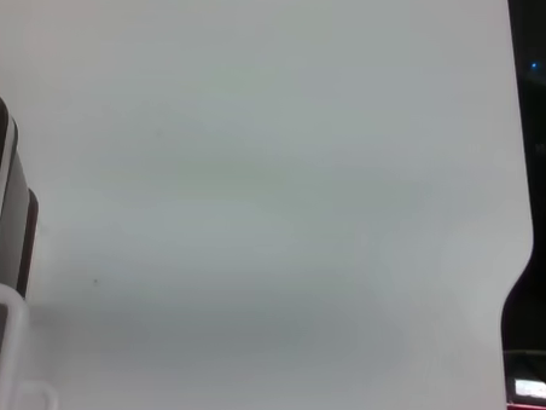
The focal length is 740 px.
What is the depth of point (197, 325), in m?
0.41
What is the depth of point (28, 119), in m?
0.46
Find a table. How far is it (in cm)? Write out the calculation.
Location: (274, 214)
Endpoints: (40, 201), (528, 201)
Size in the image = 528 - 40 = 488 px
Physical size ≈ 30.0 cm
Depth = focal length × physical size / size in the image = 740 × 30.0 / 488 = 45.5 cm
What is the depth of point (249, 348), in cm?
41.1
